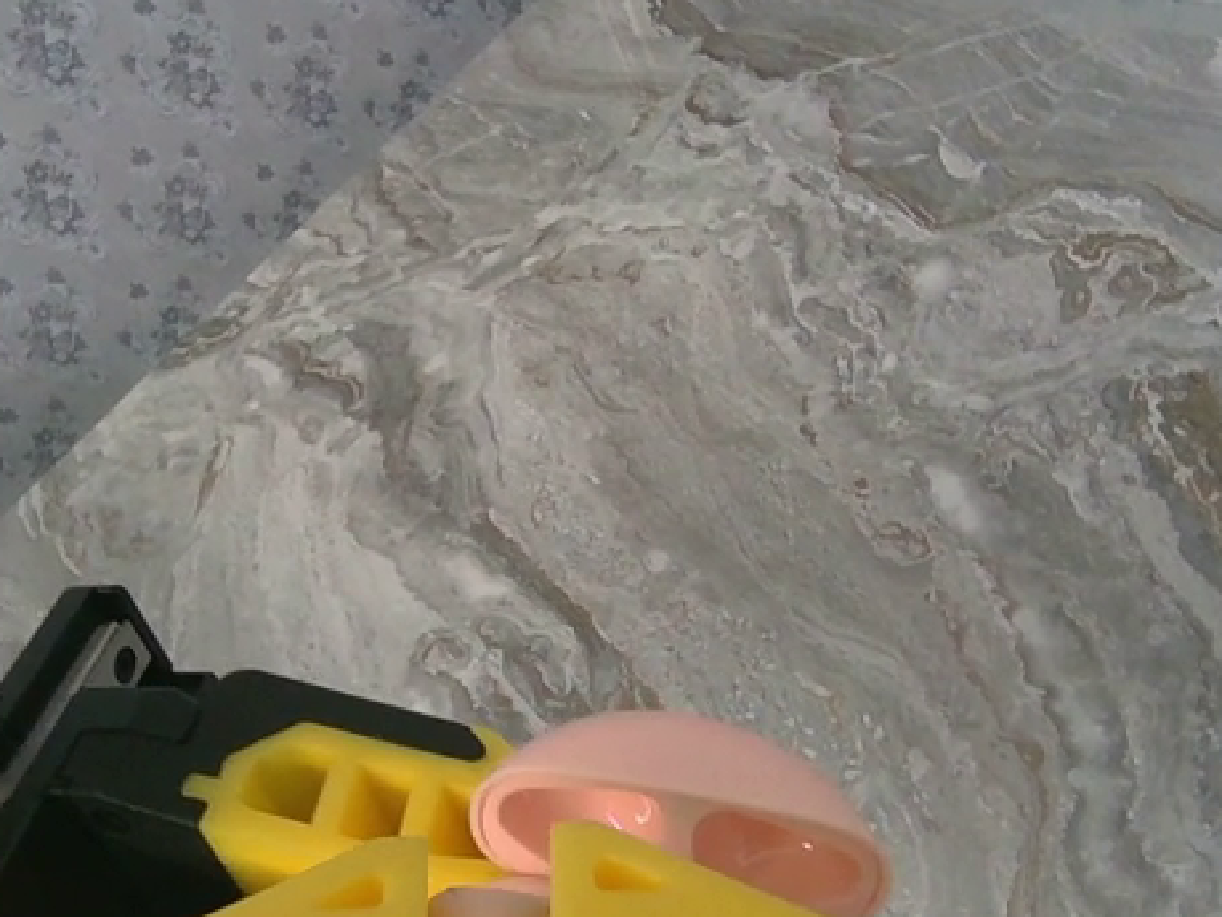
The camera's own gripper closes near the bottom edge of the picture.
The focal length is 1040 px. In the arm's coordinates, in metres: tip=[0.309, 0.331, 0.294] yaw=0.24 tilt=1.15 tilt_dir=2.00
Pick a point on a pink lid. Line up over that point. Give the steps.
Pink lid: pixel (692, 782)
Where the gripper would land: (485, 883)
Offset right in the image ≈ 0.016 m
Offset up in the image ≈ 0.015 m
Image right, in the arm's axes = (cos(yaw), sin(yaw)) = (cos(0.24), sin(0.24)) = (0.971, 0.238)
Image up, in the arm's axes = (-sin(yaw), cos(yaw)) = (-0.238, 0.971)
Move = offset right * image right + offset up * image up = 0.016 * (0.971, 0.238) + 0.015 * (-0.238, 0.971) = (0.012, 0.018) m
New position = tip + move = (0.309, 0.331) + (0.012, 0.018) = (0.321, 0.349) m
Distance to move = sqrt(0.012^2 + 0.018^2) = 0.022 m
Lined up before the move (within 0.02 m)? 0.022 >= 0.02, so no
